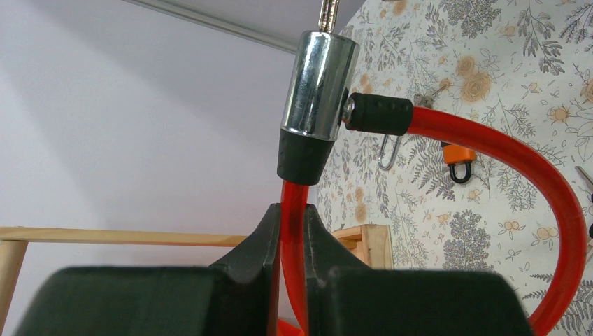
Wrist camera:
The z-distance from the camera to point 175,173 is 69.8 centimeters.
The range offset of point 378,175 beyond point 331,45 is 48.1 centimeters.
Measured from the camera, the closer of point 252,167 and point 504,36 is point 504,36.
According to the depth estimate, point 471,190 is 41.1 centimeters from the camera.
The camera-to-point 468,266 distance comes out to 40.0 centimeters.
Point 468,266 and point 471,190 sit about 10.3 centimeters from each other.
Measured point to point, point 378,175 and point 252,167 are 33.6 centimeters apart.
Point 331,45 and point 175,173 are 66.0 centimeters apart.
